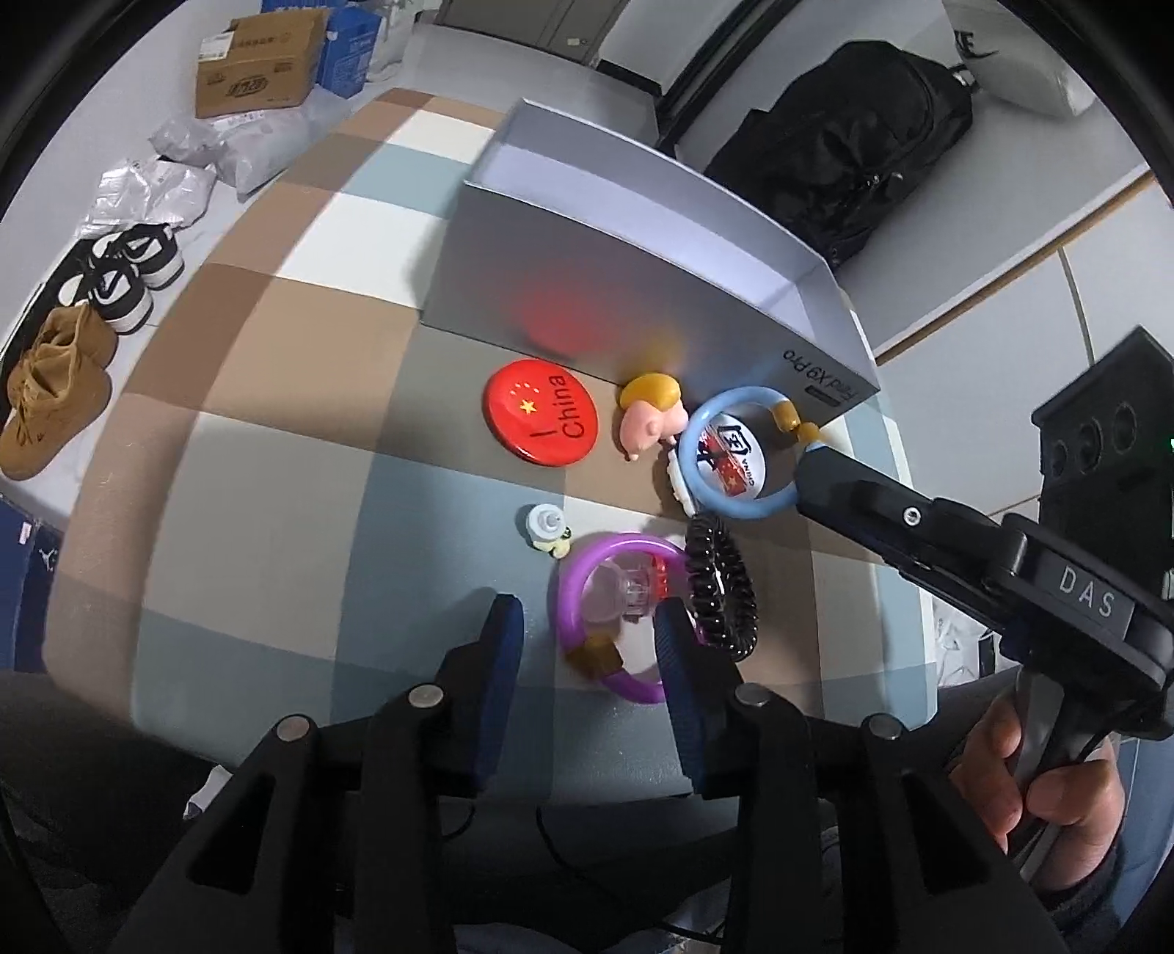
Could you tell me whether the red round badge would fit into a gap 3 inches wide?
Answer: Yes.
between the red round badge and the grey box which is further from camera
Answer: The red round badge.
